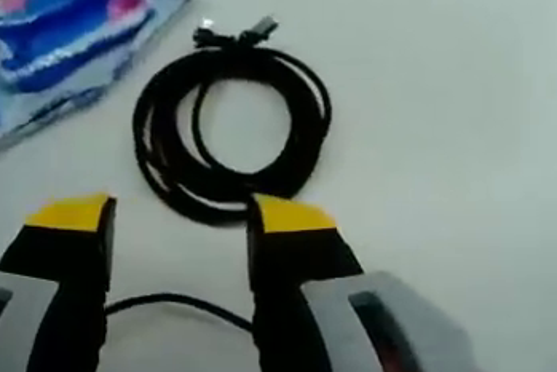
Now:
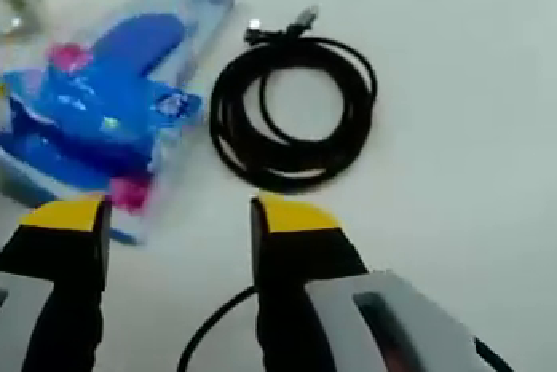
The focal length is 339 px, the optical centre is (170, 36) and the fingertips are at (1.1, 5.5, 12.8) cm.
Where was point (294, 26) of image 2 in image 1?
[249, 33]
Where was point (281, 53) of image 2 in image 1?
[229, 61]
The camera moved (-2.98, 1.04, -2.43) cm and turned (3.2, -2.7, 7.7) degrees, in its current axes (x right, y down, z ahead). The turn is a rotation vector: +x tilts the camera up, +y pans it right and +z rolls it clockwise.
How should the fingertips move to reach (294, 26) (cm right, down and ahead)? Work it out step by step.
Same point in image 1: (249, 33)
Lens distortion: too large to triangulate
Depth by eye ~ 23.2 cm
Right of the camera ~ 8.9 cm
Down from the camera ~ -0.7 cm
Offset = (right, down, depth) - fingertips = (8.9, -0.7, 23.2) - (1.1, 5.5, 12.8) = (7.8, -6.2, 10.4) cm
Between the fingers? no
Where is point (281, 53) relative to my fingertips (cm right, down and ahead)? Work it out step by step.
Same point in image 1: (229, 61)
Lens distortion: too large to triangulate
Depth by eye ~ 23.1 cm
Right of the camera ~ 7.9 cm
Down from the camera ~ 1.2 cm
Offset = (right, down, depth) - fingertips = (7.9, 1.2, 23.1) - (1.1, 5.5, 12.8) = (6.8, -4.3, 10.3) cm
Between the fingers? no
